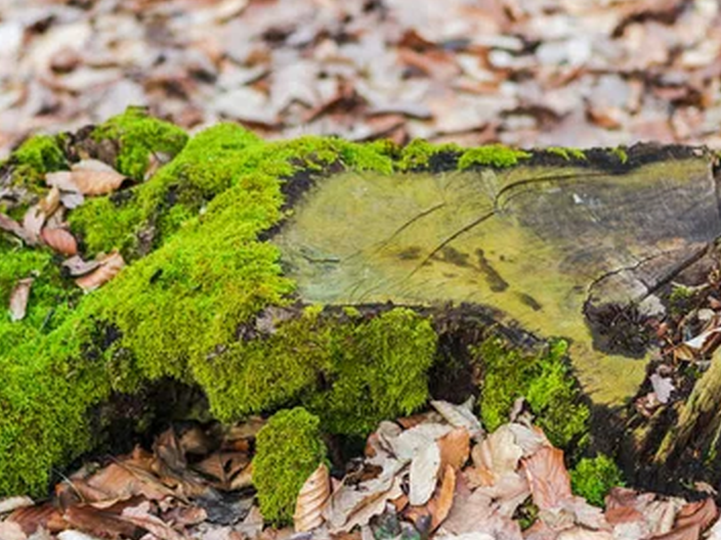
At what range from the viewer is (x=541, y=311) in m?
2.84

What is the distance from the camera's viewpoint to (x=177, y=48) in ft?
19.9

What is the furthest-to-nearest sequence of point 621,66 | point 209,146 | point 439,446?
point 621,66 > point 209,146 > point 439,446

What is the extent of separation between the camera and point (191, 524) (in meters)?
3.00

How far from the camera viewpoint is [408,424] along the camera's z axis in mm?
3029

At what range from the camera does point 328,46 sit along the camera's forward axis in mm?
5944

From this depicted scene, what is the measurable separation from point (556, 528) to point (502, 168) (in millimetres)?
1083

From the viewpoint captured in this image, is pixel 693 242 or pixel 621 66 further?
pixel 621 66

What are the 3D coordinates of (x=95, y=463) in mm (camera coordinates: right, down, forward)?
(-735, 537, 3222)

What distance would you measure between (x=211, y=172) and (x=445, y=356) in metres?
0.97

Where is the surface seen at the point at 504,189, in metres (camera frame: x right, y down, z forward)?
(0.40, -0.23, 3.25)

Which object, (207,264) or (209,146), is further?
(209,146)

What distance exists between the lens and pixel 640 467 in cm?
275

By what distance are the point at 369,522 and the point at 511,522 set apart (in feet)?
1.11

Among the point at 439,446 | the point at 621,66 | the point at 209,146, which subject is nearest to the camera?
the point at 439,446

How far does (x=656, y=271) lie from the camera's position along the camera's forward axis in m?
2.94

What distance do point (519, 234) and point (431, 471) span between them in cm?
69

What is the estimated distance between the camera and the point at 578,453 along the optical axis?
2.79 meters

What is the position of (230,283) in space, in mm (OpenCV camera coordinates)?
(-332, 34, 2970)

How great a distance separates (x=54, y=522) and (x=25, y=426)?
0.88 ft

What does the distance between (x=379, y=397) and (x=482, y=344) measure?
1.04 feet

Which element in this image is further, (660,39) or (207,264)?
(660,39)

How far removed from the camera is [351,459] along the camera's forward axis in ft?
10.1
